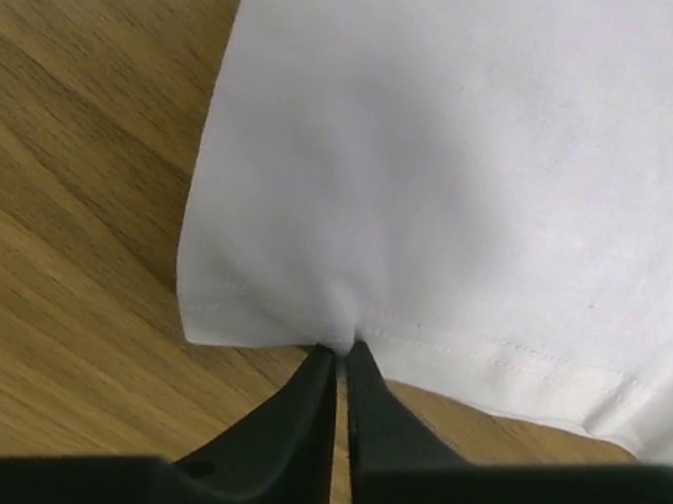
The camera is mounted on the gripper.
Of the surface at (200, 108) and the surface at (355, 330), the one nearer the lens is the surface at (200, 108).
From where the picture was taken, the surface at (121, 41) is about 0.107 m away.
The estimated distance from the surface at (359, 369) to the surface at (121, 41) is 0.074 m.
From the viewpoint of this photo, the surface at (231, 80) is 0.112 m away.
From the lens, the surface at (153, 206) is about 0.126 m away.
The z-distance from the camera to the surface at (291, 158) is 0.121 m.
The surface at (359, 369) sits 0.122 m from the camera.
